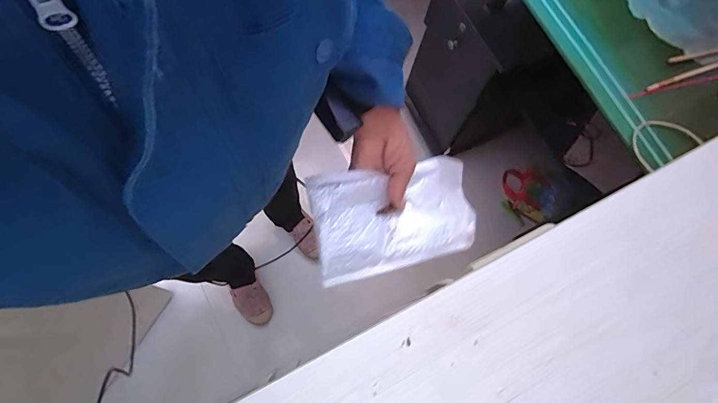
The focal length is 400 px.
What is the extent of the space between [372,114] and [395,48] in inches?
2.70

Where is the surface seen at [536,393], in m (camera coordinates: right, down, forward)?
(0.157, 0.171, 0.355)

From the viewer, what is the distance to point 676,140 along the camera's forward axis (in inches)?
26.32

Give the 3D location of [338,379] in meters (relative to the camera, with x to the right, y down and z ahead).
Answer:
(-0.018, 0.154, 0.347)

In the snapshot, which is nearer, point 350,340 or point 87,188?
point 87,188

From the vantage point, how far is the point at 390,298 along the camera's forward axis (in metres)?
1.679

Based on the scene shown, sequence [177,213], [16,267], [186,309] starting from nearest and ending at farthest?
[16,267] < [177,213] < [186,309]

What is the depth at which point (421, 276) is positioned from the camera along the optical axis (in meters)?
1.667

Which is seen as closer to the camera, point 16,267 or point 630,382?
point 16,267

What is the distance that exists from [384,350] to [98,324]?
773 mm

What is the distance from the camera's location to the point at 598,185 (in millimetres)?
1060

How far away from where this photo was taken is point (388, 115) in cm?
42.3

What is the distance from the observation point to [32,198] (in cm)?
17.6

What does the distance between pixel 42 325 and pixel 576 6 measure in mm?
1178

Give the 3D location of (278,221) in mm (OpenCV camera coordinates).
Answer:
(-242, 61, 1207)

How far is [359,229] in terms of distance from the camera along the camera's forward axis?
0.462 m

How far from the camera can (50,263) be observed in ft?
0.641

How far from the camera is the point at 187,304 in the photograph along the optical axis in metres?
1.154

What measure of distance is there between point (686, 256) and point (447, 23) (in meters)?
0.752

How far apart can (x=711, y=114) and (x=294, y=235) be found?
0.995 m

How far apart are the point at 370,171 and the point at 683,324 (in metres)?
0.345

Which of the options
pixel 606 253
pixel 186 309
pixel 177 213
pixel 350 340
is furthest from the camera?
pixel 186 309
